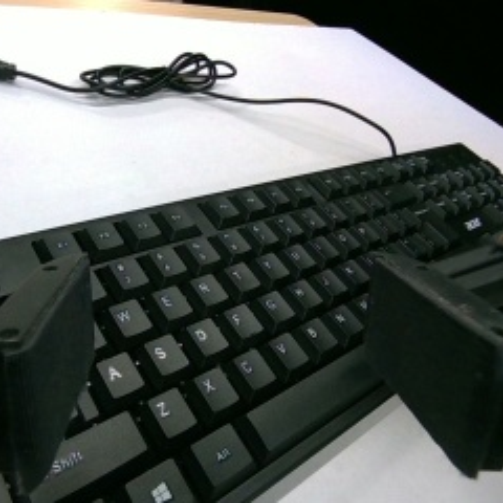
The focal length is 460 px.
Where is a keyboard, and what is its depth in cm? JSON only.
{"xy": [233, 378], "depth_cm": 17.0}
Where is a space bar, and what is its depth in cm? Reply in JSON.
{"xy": [273, 426], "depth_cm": 15.9}
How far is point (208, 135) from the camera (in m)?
0.325
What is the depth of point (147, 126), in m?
0.309
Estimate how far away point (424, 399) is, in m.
0.079
